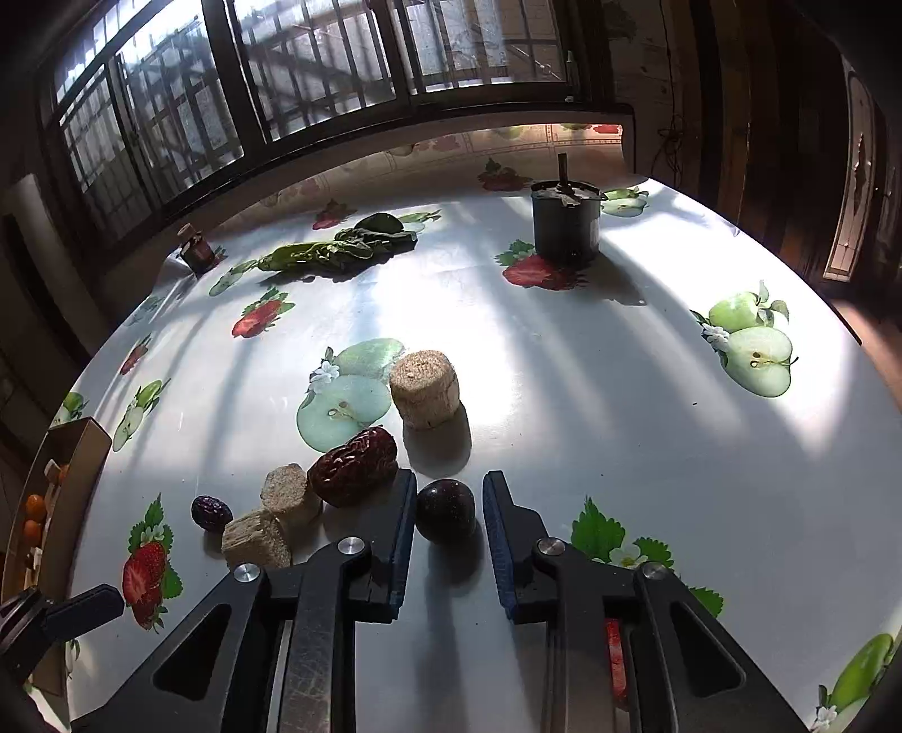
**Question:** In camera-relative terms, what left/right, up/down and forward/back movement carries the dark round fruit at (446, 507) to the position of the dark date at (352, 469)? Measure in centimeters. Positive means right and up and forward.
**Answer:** [-4.0, 0.8, 2.4]

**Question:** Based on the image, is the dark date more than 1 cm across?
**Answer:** yes

